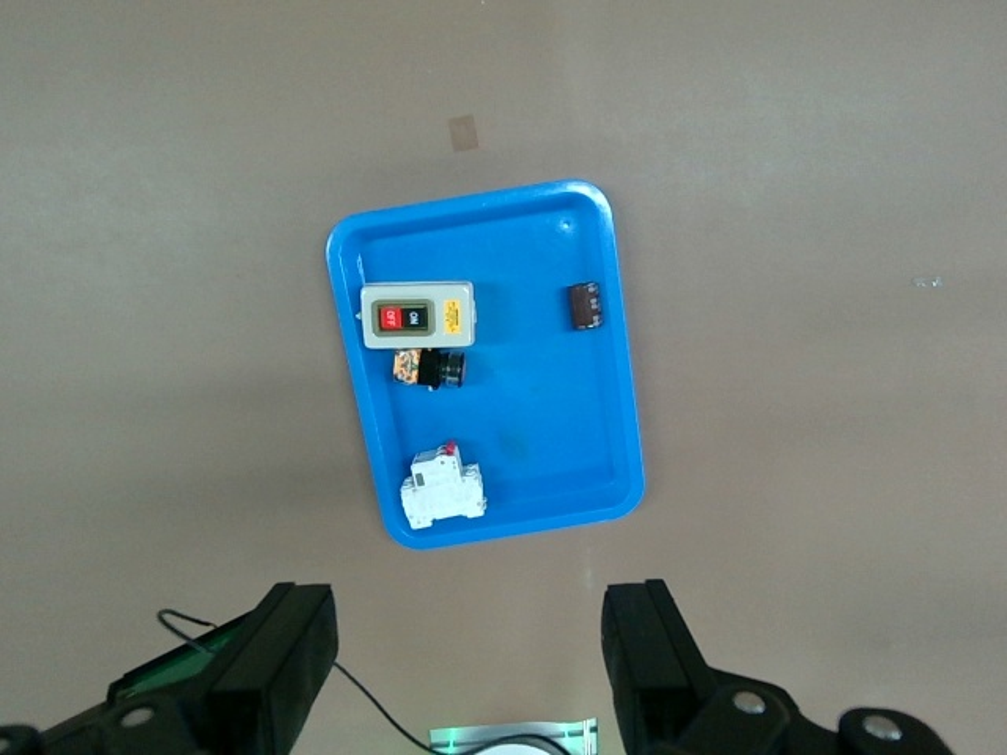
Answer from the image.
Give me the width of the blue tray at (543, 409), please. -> 26.2 cm
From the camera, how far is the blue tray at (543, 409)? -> 61.8 cm
